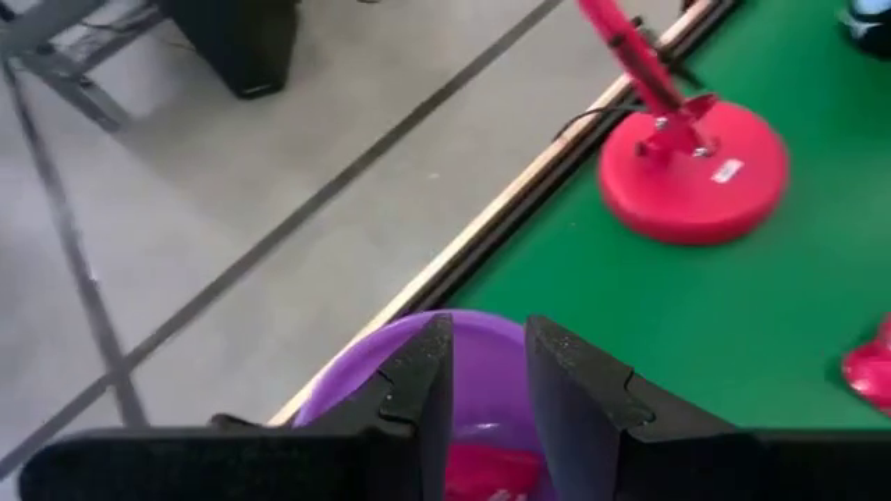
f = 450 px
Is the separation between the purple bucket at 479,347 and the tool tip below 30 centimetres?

Yes

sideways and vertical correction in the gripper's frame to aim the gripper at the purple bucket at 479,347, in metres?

0.007 right and 0.084 down

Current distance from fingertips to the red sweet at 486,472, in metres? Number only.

0.244

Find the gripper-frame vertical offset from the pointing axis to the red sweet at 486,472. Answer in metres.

0.194 down

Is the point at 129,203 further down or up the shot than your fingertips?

Up

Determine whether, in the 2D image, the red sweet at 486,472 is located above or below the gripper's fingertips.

Below

